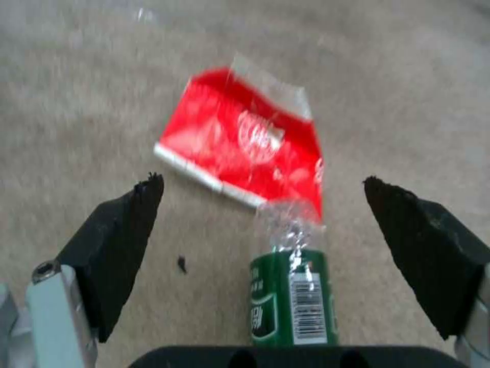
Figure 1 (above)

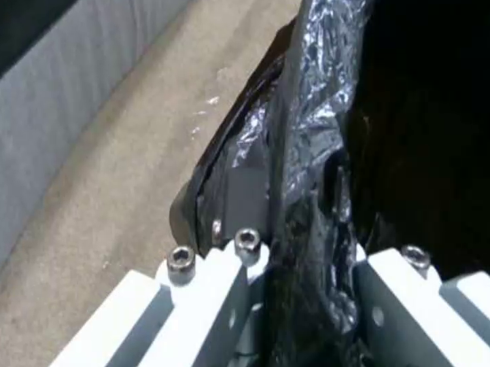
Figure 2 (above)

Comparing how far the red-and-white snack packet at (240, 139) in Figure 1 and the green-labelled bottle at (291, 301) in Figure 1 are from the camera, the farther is the red-and-white snack packet.
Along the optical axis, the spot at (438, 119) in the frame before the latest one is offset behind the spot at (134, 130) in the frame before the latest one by 14.7 centimetres.
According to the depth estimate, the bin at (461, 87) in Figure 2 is 21.3 centimetres from the camera.
